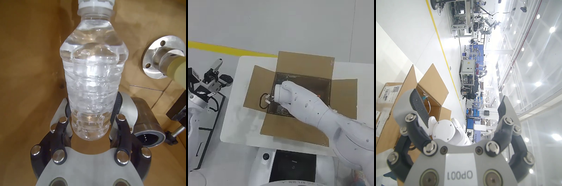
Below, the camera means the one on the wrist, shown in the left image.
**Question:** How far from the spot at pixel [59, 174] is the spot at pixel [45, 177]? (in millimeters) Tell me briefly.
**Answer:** Approximately 9mm.

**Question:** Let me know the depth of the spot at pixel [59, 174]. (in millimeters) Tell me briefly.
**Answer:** 49mm.

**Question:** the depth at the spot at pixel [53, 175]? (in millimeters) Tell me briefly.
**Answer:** Looks like 49mm.

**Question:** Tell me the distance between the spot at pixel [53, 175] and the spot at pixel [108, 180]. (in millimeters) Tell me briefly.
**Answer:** My estimate is 34mm.

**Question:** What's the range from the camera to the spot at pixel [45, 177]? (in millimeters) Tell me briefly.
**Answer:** Close to 48mm.

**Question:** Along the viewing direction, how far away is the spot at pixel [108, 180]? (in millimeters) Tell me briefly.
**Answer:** The spot at pixel [108, 180] sits about 48mm away.

